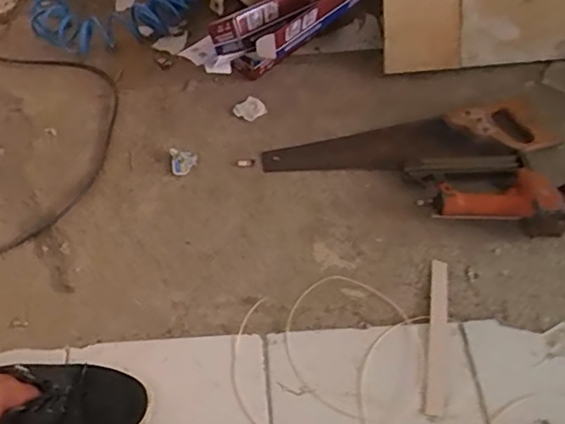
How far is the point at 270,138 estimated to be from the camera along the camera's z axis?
1.094 metres

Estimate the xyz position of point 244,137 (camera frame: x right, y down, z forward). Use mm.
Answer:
(-75, -145, 1097)

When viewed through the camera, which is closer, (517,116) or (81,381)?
(81,381)

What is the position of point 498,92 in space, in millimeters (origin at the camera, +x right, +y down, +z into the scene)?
(467, -260, 1250)

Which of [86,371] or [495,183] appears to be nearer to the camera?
[86,371]

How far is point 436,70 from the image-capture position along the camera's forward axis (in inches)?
49.11

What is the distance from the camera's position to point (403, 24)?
48.12 inches

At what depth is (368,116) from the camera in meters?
1.133

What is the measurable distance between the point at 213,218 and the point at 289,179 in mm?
159

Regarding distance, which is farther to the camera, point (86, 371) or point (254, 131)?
point (254, 131)

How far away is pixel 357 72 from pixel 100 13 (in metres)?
0.577

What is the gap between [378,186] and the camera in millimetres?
1035

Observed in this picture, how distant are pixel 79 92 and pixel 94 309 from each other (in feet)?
1.657

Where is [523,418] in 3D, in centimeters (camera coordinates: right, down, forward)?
(34.3, 29.4, 82.2)

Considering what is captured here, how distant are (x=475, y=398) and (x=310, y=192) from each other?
42.8cm

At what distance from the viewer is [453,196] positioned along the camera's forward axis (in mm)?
999

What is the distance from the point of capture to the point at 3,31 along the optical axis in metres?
1.255

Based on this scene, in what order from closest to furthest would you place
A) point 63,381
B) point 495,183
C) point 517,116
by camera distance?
1. point 63,381
2. point 495,183
3. point 517,116

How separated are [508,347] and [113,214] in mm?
692

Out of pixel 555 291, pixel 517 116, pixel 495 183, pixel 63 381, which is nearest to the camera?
pixel 63 381

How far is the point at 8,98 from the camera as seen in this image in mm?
1140

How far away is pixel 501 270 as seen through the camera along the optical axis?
3.157 ft

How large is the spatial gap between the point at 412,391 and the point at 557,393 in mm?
211
